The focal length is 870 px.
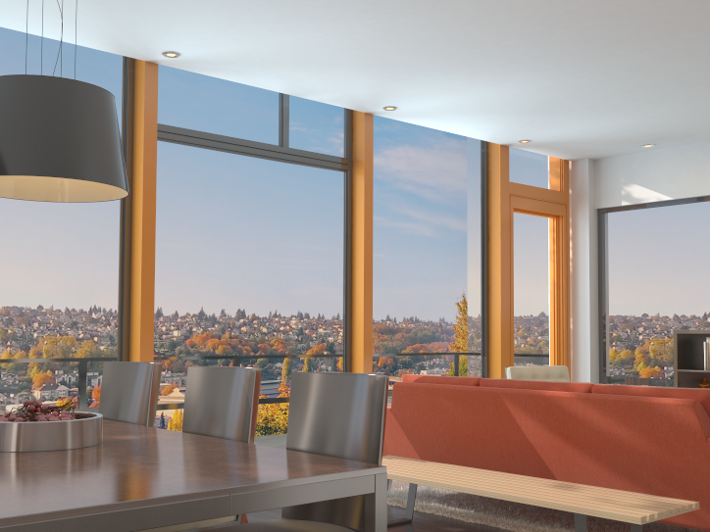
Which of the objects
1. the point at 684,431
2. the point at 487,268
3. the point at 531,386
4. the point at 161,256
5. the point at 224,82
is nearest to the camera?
the point at 684,431

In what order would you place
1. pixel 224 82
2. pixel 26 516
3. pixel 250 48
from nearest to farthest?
1. pixel 26 516
2. pixel 250 48
3. pixel 224 82

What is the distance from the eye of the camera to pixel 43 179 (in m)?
3.34

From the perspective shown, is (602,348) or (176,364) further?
(602,348)

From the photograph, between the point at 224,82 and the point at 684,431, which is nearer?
the point at 684,431

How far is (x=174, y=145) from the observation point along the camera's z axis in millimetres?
6935

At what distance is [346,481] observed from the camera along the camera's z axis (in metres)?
2.43

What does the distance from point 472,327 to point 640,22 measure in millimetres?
4186

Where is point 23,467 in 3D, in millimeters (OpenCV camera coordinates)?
(-952, 580, 2492)

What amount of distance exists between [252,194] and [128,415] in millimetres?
3615

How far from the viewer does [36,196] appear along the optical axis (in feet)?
10.9

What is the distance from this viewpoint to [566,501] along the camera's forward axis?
3860 millimetres

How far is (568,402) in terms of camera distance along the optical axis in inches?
177

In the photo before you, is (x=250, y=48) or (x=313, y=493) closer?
(x=313, y=493)

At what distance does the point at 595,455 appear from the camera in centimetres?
441

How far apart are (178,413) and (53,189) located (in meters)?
3.77

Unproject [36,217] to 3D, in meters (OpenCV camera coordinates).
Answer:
(-2.24, -0.34, 6.17)

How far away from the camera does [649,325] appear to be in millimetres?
9541

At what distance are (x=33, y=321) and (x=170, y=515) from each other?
14.6 feet

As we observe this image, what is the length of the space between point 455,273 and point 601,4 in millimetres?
4043

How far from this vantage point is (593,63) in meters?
6.56

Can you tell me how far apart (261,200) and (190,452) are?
4777 mm

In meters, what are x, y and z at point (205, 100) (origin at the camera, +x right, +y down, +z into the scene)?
(-1.22, -1.35, 7.15)
